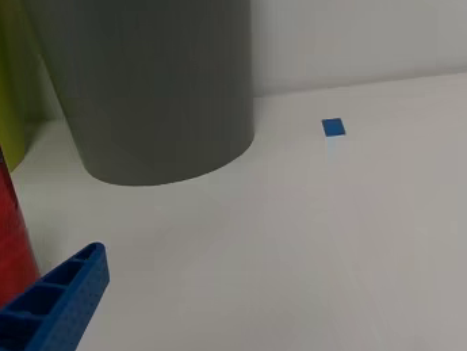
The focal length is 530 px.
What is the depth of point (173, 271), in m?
0.330
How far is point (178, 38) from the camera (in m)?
0.386
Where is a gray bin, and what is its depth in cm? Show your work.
Position in the image: (142, 21)
Edges: (39, 39), (249, 25)
Apparent size = sqrt((249 - 39)**2 + (39 - 25)**2) = 210 px
Real size ~ 16.0 cm
Distance = focal length * real size / apparent size = 530 * 16.0 / 210 = 40.4 cm
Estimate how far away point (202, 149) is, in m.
0.431
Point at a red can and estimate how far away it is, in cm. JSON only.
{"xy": [7, 255], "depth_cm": 28.5}
